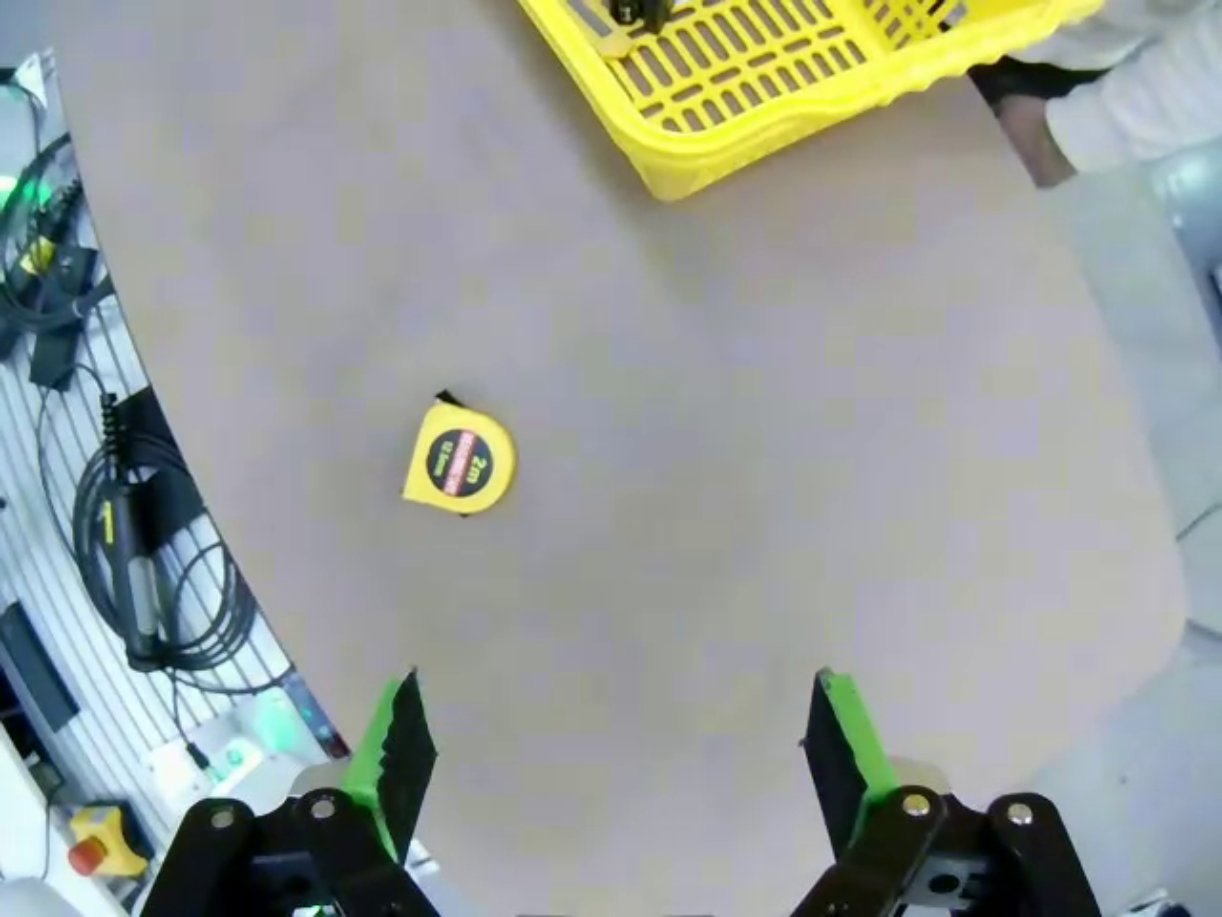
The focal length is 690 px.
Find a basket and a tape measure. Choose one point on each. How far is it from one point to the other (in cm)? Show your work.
Basket: at (739, 77), depth ≈ 37.3 cm
Tape measure: at (464, 459), depth ≈ 38.7 cm
Offset in the image plane ≈ 28.6 cm
Depth offset = 38.7 − 37.3 = 1.4 cm
Distance = √(offset in the image plane² + depth offset²) = √(28.6² + 1.4²) = 28.6 cm
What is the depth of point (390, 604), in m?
0.419
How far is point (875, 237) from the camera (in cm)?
38.8
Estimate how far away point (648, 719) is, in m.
0.422
